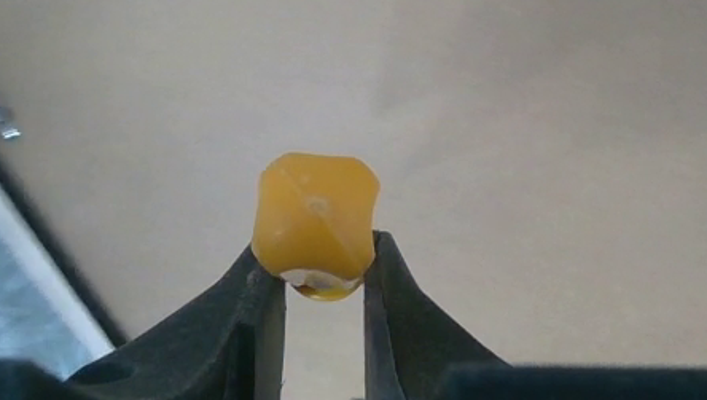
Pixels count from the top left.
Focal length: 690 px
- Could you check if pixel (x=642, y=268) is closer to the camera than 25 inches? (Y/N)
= Y
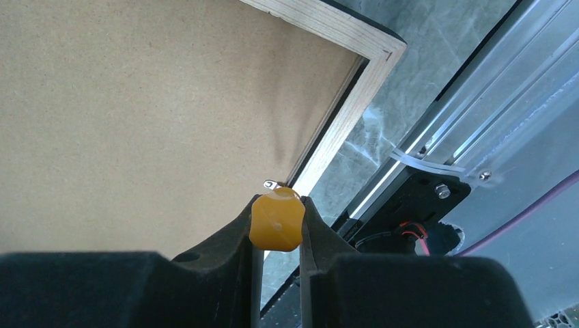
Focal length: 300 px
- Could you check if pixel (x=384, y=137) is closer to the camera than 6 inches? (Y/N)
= N
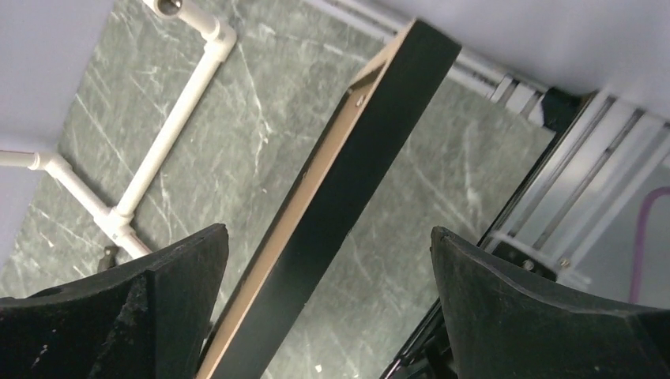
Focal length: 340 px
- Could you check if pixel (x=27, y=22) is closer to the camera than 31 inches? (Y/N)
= Y
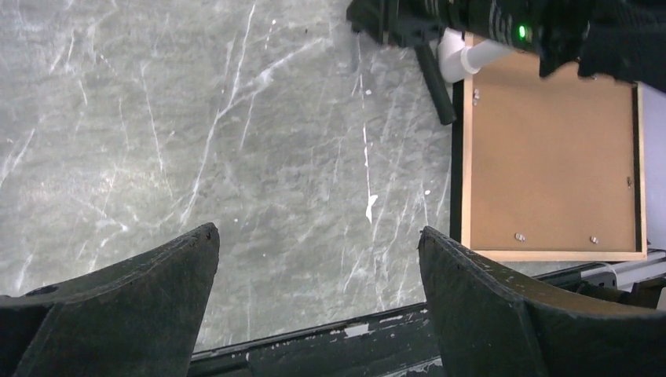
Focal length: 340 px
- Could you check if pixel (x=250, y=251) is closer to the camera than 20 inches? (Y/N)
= Y
